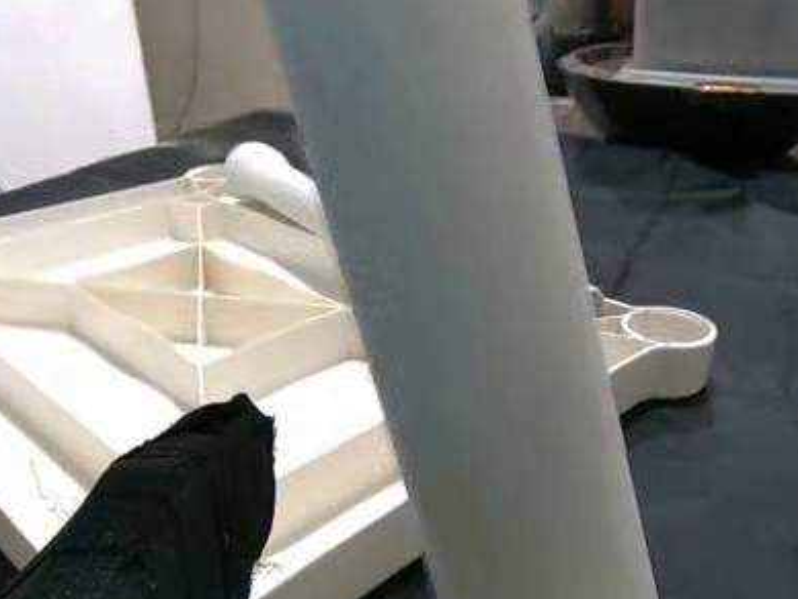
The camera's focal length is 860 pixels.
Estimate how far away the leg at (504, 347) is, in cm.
11.7
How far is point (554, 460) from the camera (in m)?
0.114
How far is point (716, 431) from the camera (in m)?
0.461
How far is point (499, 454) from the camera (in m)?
0.112
